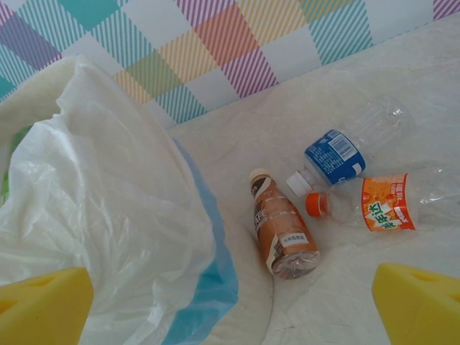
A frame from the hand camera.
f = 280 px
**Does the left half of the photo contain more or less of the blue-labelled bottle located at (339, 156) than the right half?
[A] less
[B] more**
A

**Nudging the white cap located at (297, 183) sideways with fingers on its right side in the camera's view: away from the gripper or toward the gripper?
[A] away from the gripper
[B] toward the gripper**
B

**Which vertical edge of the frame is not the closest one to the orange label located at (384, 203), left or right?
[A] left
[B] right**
A

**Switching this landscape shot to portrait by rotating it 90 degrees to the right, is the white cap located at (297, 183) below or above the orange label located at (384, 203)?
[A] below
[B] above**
B

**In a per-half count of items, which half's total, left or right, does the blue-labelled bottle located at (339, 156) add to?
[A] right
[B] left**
A

